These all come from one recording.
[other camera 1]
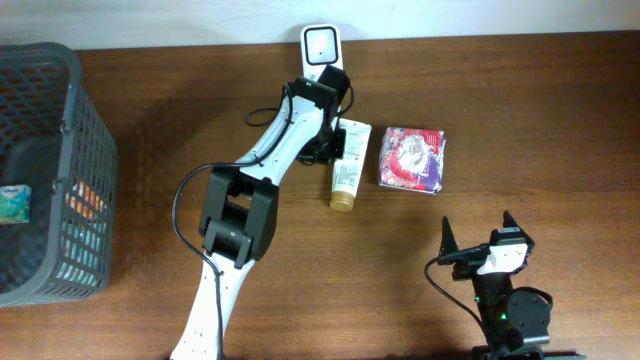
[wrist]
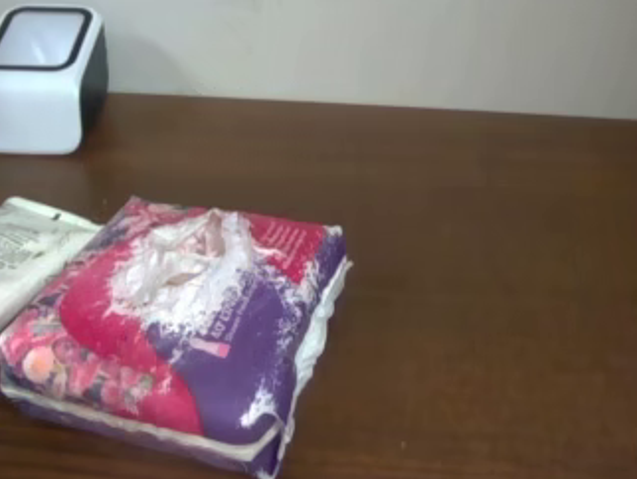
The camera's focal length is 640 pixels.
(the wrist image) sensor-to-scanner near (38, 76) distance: 20 inches
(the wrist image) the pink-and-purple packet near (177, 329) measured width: 5 inches
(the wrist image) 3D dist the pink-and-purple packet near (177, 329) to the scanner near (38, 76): 12 inches
